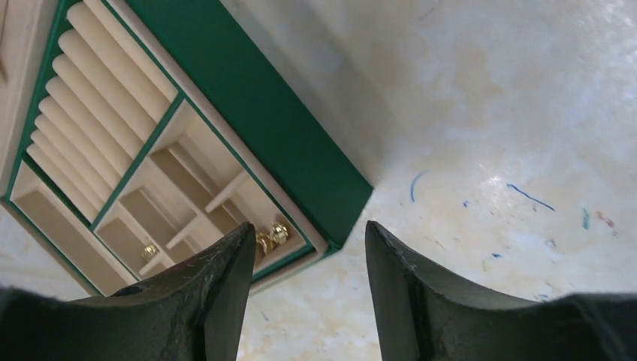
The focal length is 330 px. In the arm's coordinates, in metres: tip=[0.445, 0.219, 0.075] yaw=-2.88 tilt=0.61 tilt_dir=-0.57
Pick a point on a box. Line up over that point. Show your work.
Box: at (176, 148)
Spot straight below the gripper: (310, 227)
Gap right in the image ≈ -0.078 m
Gap up in the image ≈ 0.026 m
Image right, in the arm's axes = (cos(yaw), sin(yaw)) = (cos(-2.88), sin(-2.88)) = (-0.966, -0.259)
Image up, in the arm's axes = (-sin(yaw), cos(yaw)) = (0.259, -0.966)
Move = gap right × image right + gap up × image up = -0.078 × (-0.966, -0.259) + 0.026 × (0.259, -0.966) = (0.082, -0.005) m
Goal = tip + move = (0.445, 0.219) + (0.082, -0.005) = (0.527, 0.214) m
Distance to move = √(0.082² + (-0.005)²) = 0.082 m
Already lined up (within 0.02 m)? 0.082 ≥ 0.02, so no
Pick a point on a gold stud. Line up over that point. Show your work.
Gold stud: at (146, 252)
Spot straight below the gripper: (310, 227)
Gap right in the image ≈ -0.129 m
Gap up in the image ≈ -0.059 m
Image right, in the arm's axes = (cos(yaw), sin(yaw)) = (cos(-2.88), sin(-2.88)) = (-0.966, -0.259)
Image up, in the arm's axes = (-sin(yaw), cos(yaw)) = (0.259, -0.966)
Move = gap right × image right + gap up × image up = -0.129 × (-0.966, -0.259) + (-0.059) × (0.259, -0.966) = (0.109, 0.090) m
Goal = tip + move = (0.445, 0.219) + (0.109, 0.090) = (0.554, 0.309) m
Distance to move = √(0.109² + 0.090²) = 0.141 m
Already lined up (within 0.02 m)? 0.141 ≥ 0.02, so no
